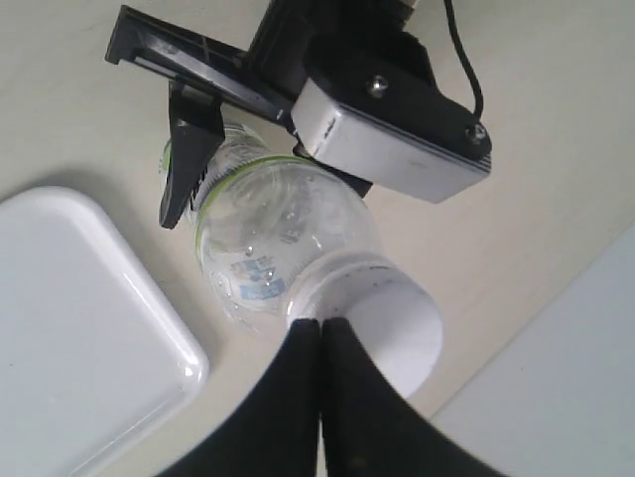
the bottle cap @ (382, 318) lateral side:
right
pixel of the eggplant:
not found
